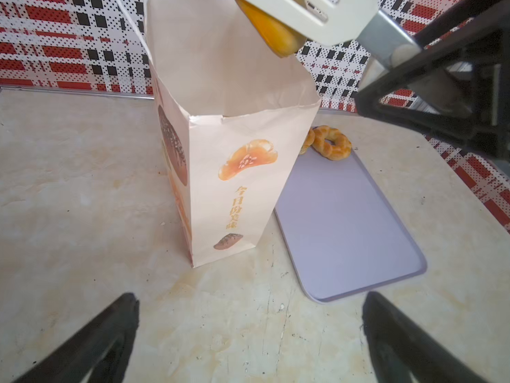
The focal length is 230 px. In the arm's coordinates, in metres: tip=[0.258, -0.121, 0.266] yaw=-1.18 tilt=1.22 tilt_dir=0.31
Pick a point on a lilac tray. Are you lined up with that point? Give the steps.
Lilac tray: at (353, 250)
Spot straight below the gripper: (204, 372)
Error right in the image ≈ 0.251 m
Error up in the image ≈ 0.165 m
Image right, in the arm's axes = (cos(yaw), sin(yaw)) = (cos(-1.18), sin(-1.18)) = (0.381, -0.925)
Image up, in the arm's axes = (-sin(yaw), cos(yaw)) = (0.925, 0.381)
Move = error right × image right + error up × image up = 0.251 × (0.381, -0.925) + 0.165 × (0.925, 0.381) = (0.248, -0.169) m
Target = tip + move = (0.258, -0.121) + (0.248, -0.169) = (0.506, -0.290) m
Length of the move = √(0.248² + (-0.169)²) = 0.300 m
Lined up (within 0.02 m)? 0.300 ≥ 0.02, so no
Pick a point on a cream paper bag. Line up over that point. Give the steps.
Cream paper bag: at (198, 30)
Spot straight below the gripper: (204, 372)
Error right in the image ≈ -0.065 m
Error up in the image ≈ 0.313 m
Image right, in the arm's axes = (cos(yaw), sin(yaw)) = (cos(-1.18), sin(-1.18)) = (0.381, -0.925)
Image up, in the arm's axes = (-sin(yaw), cos(yaw)) = (0.925, 0.381)
Move = error right × image right + error up × image up = -0.065 × (0.381, -0.925) + 0.313 × (0.925, 0.381) = (0.265, 0.179) m
Target = tip + move = (0.258, -0.121) + (0.265, 0.179) = (0.523, 0.058) m
Length of the move = √(0.265² + 0.179²) = 0.320 m
Lined up to begin with (within 0.02 m)? 0.320 ≥ 0.02, so no
